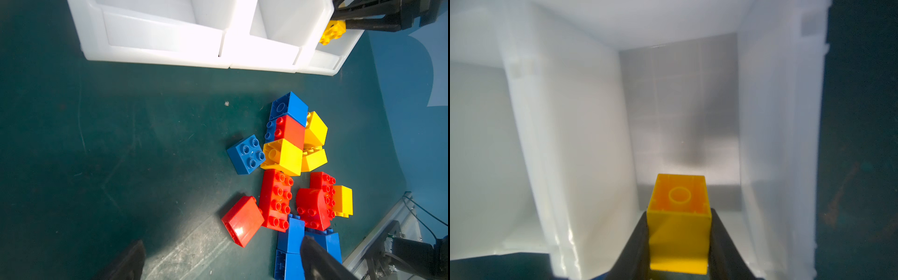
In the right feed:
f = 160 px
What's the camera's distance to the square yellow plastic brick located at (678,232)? Around 77 millimeters.
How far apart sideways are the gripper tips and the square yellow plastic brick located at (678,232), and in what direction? 3 millimeters to the right.
